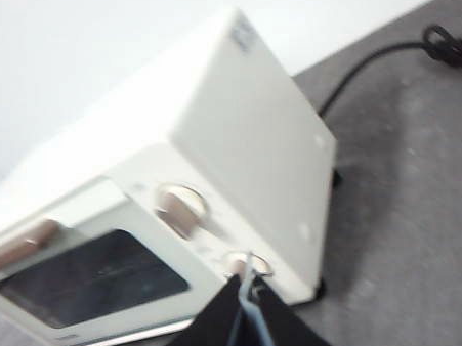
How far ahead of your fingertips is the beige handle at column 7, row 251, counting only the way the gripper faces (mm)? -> 213 millimeters.
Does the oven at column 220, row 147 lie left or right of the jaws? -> Left.
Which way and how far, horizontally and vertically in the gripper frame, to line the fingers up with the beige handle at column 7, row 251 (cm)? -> Left 19.0 centimeters / down 10.2 centimeters.
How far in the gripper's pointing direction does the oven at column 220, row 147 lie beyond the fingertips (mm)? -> 201 millimeters.
